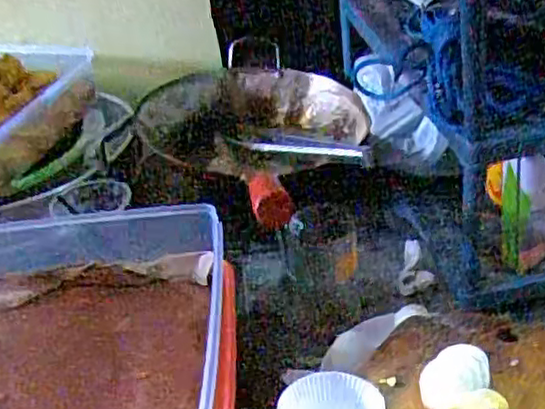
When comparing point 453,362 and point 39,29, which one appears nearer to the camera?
point 453,362

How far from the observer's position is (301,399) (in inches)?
18.20

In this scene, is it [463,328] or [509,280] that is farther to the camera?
[509,280]

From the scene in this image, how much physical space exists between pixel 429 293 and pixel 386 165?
0.156 metres

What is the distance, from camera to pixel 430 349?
53.4 cm

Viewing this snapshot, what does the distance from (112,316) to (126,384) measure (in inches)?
3.35

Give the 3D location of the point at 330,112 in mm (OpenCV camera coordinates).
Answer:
(86, -133, 994)

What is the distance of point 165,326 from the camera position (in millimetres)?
670

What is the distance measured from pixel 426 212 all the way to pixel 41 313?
1.380ft

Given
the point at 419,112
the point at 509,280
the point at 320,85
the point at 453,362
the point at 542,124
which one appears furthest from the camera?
the point at 320,85

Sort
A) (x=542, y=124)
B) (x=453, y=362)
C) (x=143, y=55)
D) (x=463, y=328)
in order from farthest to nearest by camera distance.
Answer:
(x=143, y=55) > (x=542, y=124) > (x=463, y=328) > (x=453, y=362)

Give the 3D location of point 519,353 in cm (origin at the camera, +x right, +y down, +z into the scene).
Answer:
(19.5, 11.7, 51.4)

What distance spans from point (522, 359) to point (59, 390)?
0.401m

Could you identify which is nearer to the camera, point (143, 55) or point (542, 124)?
point (542, 124)

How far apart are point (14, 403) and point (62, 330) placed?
83 mm

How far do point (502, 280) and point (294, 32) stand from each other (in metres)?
0.544

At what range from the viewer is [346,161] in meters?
0.777

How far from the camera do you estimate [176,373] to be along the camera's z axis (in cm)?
62.6

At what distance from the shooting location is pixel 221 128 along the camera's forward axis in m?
0.941

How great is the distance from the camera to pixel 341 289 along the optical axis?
2.469ft

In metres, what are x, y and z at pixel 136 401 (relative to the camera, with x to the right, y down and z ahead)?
(-0.118, 0.173, 0.601)

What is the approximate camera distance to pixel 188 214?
70.7cm

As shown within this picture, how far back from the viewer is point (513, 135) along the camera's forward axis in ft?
2.113
